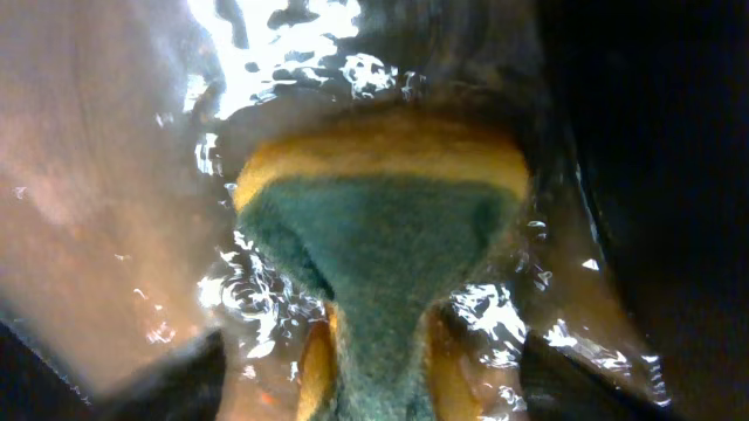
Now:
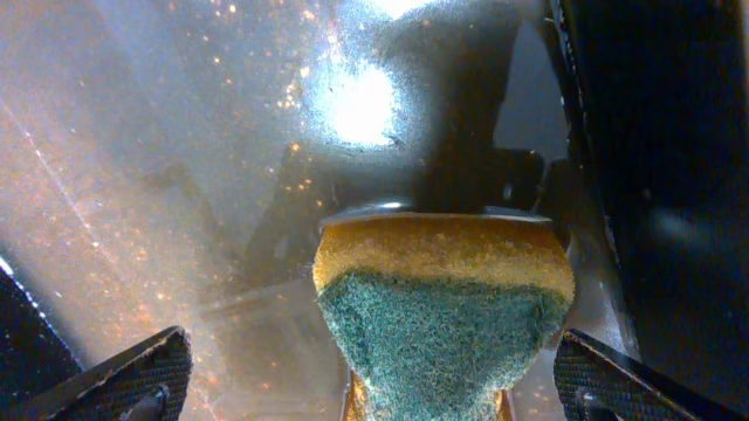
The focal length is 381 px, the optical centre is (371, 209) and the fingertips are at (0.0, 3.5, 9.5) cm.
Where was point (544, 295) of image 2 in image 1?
[493, 190]
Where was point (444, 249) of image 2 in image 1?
[378, 148]
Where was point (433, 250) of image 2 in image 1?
[370, 151]
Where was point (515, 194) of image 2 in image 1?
[468, 89]
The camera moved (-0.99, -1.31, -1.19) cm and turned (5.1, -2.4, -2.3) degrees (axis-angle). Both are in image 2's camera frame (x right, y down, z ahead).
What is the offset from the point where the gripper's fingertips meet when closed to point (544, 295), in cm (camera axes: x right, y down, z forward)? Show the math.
Same point in image 1: (493, 190)
Lens distortion: small
Corrected for the turn = (493, 190) rotated by (-5.1, 2.4, 2.3) degrees = (511, 229)
Shift in y = 229 - 295 = -66 px
Pixels from centre = 229 - 209 = 20 px
Depth = (focal length * move down - pixels from centre * move ahead) / shift = (381 * (-1.31) - 20 * (-1.19)) / (-66) = (-499.11 - (-23.8)) / (-66) = -475.31 / (-66) = 7.2 cm
Right of the camera = (x - centre x) * depth / focal length = (544 - 371) * 7.2 / 381 = 3.3 cm
Down from the camera = (y - centre y) * depth / focal length = (295 - 209) * 7.2 / 381 = 1.6 cm
Offset = (right, down, depth) - fingertips = (3.3, 1.6, 7.2) - (0.0, 3.5, 9.5) = (3.3, -1.9, -2.3) cm
Would closing now pinch that exact spot? no
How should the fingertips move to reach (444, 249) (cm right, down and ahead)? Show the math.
Same point in image 1: (378, 148)
Lens distortion: small
Corrected for the turn = (378, 148) rotated by (-5.1, 2.4, 2.3) degrees = (396, 183)
Shift in y = 183 - 249 = -66 px
Pixels from centre = 183 - 209 = -26 px
Depth = (focal length * move down - pixels from centre * move ahead) / shift = (381 * (-1.31) - (-26) * (-1.19)) / (-66) = (-499.11 - 30.94) / (-66) = -530.05 / (-66) = 8.0 cm
Right of the camera = (x - centre x) * depth / focal length = (444 - 371) * 8.0 / 381 = 1.5 cm
Down from the camera = (y - centre y) * depth / focal length = (249 - 209) * 8.0 / 381 = 0.8 cm
Offset = (right, down, depth) - fingertips = (1.5, 0.8, 8.0) - (0.0, 3.5, 9.5) = (1.5, -2.7, -1.5) cm
Would closing now pinch that exact spot? no
